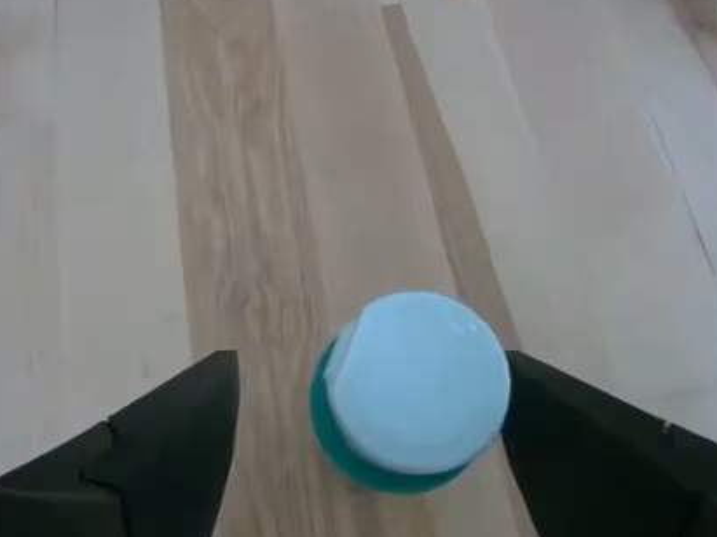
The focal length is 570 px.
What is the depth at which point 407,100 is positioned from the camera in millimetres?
221

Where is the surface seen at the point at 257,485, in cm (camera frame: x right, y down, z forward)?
(-3.1, 6.6, 16.8)

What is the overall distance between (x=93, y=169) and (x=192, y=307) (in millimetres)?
67

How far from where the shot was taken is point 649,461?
67mm

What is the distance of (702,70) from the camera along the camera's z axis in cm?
23.3

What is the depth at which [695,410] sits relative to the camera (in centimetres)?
18.4

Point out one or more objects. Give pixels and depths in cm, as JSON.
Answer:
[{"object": "teal paint bottle", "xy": [409, 394], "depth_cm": 8.2}]

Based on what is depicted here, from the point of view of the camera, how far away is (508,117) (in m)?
0.220

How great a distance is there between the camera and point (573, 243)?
203 millimetres

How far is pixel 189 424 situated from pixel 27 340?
13.8 cm

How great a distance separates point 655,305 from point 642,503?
0.477 ft

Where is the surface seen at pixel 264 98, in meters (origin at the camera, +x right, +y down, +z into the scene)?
(-0.037, -0.066, 0.218)

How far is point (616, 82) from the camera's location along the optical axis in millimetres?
229

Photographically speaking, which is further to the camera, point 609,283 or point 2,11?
point 2,11

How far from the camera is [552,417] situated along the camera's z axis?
0.285ft

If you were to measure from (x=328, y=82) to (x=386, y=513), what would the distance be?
157 millimetres

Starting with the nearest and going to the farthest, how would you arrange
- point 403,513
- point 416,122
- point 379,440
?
point 379,440 → point 403,513 → point 416,122

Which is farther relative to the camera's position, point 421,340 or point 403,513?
point 403,513
